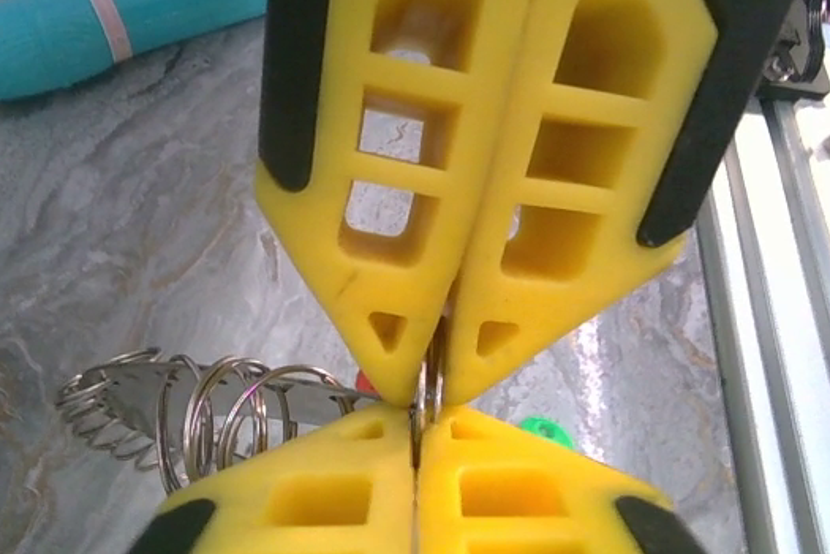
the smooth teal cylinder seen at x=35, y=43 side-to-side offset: Left by 16.5 centimeters.
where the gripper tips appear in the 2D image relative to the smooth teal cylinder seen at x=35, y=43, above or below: Below.
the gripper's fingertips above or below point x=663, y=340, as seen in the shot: Below.
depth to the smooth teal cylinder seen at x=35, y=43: 27.0 centimeters.
